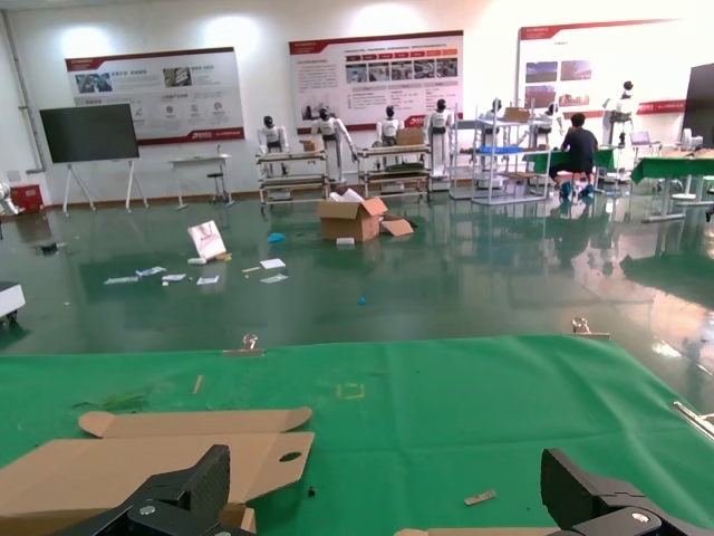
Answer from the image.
How do the holed lid located at (145, 458) and the point at (17, 140) compare, which is closer to the camera? Tell me briefly.
Should be the holed lid located at (145, 458).

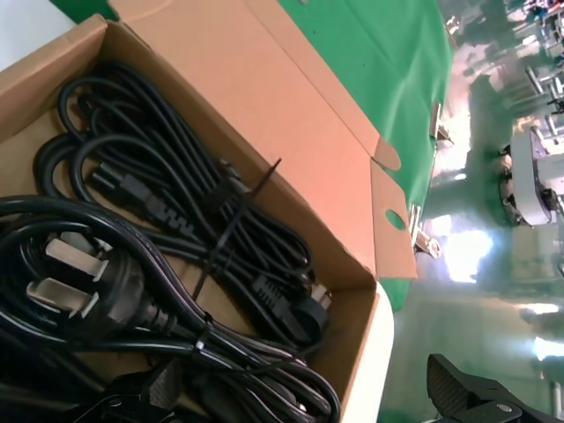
How do the point at (277, 293) and the point at (74, 204) compare, which is closer to the camera? Tell me briefly.
Should be the point at (74, 204).

